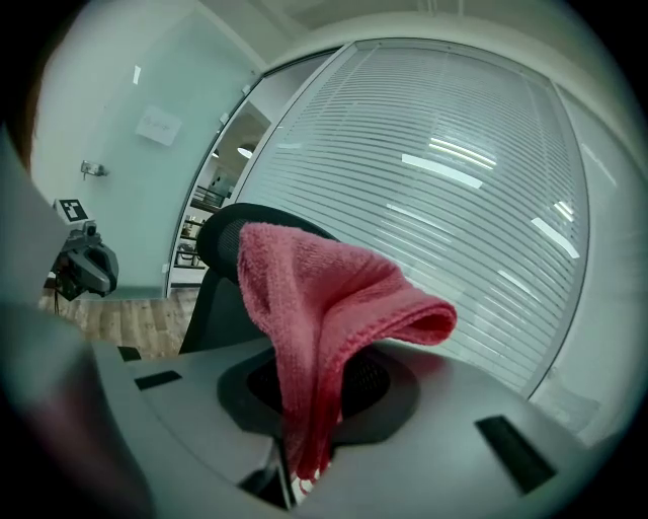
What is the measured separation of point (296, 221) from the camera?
21.1cm

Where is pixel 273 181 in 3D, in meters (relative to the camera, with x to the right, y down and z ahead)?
(-0.178, -0.258, 0.490)

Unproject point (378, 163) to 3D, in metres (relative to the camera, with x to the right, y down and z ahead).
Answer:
(0.139, -0.239, 0.352)

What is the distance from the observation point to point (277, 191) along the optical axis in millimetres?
477

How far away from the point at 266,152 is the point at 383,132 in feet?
1.424

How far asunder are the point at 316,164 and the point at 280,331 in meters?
0.484

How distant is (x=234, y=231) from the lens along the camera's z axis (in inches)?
9.47

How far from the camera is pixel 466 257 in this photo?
245mm

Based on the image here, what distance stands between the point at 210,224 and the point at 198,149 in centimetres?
128.8

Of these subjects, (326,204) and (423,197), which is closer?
(423,197)

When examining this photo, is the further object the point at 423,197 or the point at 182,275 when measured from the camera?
the point at 182,275

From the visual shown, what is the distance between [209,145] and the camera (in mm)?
915

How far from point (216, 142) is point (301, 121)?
1023mm

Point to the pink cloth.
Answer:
(313,314)

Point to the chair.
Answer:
(218,274)

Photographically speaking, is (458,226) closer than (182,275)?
Yes

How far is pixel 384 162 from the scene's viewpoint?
1.131 ft

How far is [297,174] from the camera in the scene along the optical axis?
1.491ft

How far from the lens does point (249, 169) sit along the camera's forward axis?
0.528 m
